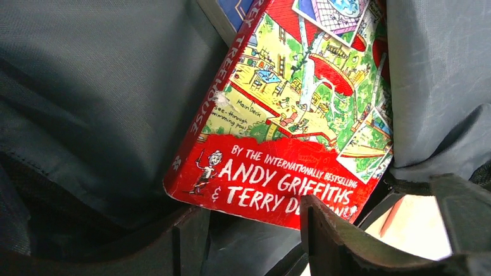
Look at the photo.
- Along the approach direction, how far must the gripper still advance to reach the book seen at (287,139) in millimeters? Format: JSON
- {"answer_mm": 17}
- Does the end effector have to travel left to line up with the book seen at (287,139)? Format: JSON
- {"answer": false}
